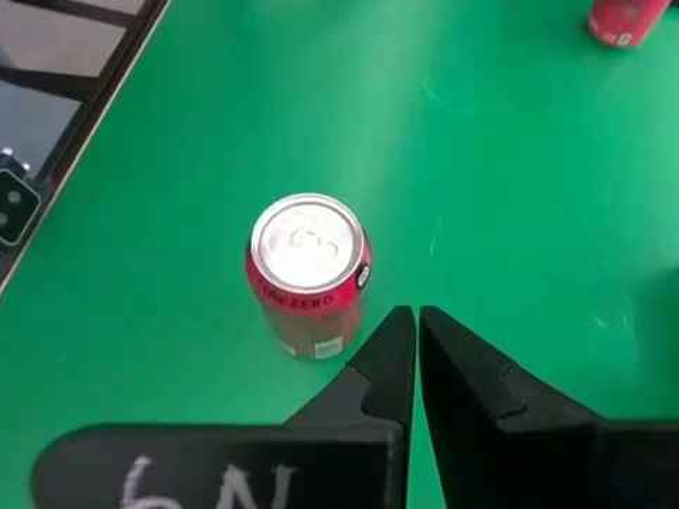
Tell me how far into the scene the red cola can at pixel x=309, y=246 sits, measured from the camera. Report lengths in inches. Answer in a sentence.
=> From where the picture was taken, the red cola can at pixel x=309, y=246 is about 8.8 in away.
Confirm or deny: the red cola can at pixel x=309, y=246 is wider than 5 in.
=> no
